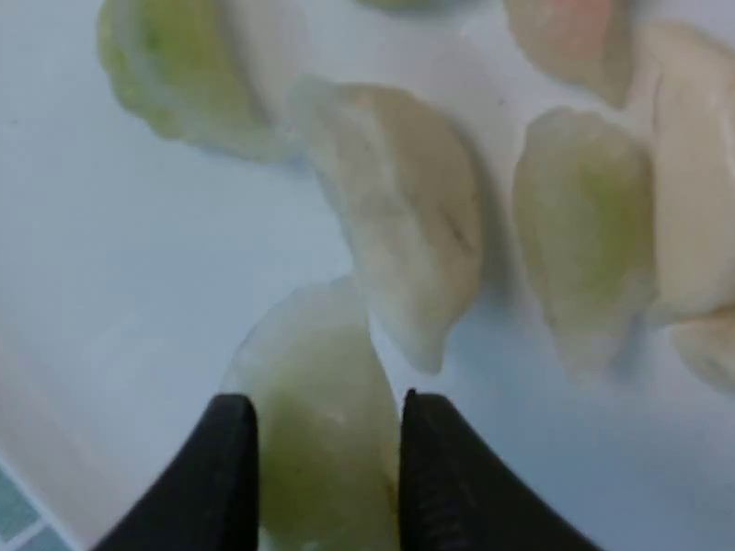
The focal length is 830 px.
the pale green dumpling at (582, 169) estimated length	0.057 m
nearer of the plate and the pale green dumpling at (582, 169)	the pale green dumpling
